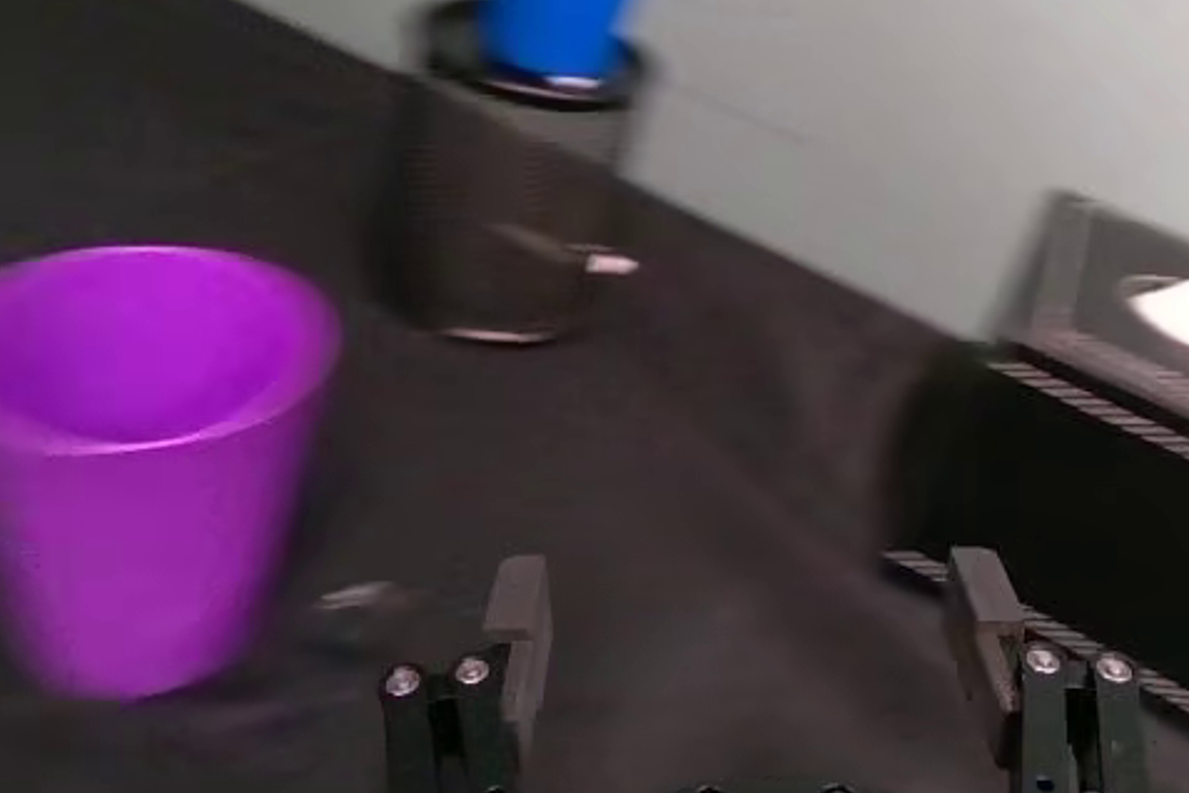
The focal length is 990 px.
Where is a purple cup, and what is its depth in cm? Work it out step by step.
Location: (120, 397)
Opposite edges: (82, 250), (240, 652)
Apparent size = sqrt((240 - 82)^2 + (652 - 250)^2) = 432 px
Actual size ≈ 9.4 cm
Distance from the camera = focal length * actual size / apparent size = 990 * 9.4 / 432 = 21.5 cm
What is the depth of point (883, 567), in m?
0.299
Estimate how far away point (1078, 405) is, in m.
0.253
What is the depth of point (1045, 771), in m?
0.124
